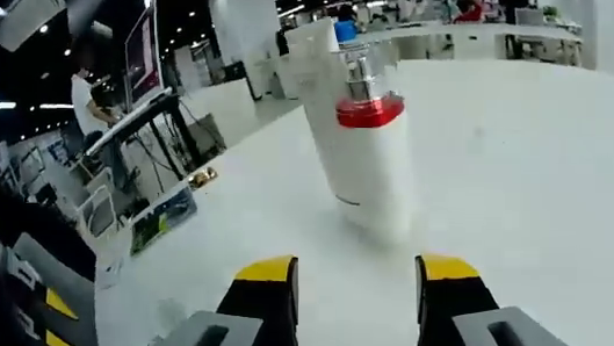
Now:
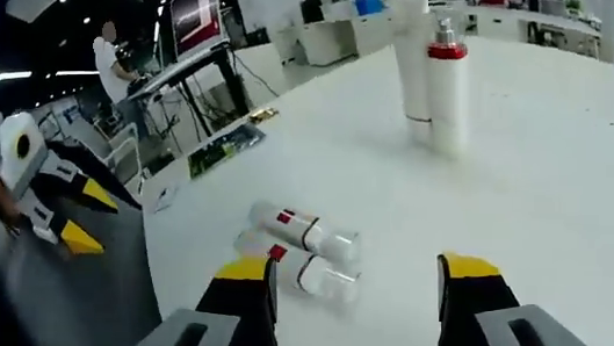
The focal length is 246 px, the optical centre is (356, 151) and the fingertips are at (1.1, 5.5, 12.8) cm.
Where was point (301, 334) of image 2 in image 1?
out of view
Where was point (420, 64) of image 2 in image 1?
[333, 130]
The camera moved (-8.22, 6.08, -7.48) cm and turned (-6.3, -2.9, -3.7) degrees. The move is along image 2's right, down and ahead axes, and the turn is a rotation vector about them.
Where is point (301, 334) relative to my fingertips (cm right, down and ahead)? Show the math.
Match in image 1: out of view, so can't triangulate
Estimated depth ≈ 14.3 cm
Right of the camera ≈ -4.1 cm
Down from the camera ≈ 13.8 cm
From the fingertips = (right, down, depth) - fingertips = (-4.1, 13.8, 14.3) - (1.1, 5.5, 12.8) = (-5.2, 8.3, 1.5) cm
Would the fingertips close on that exact spot? no
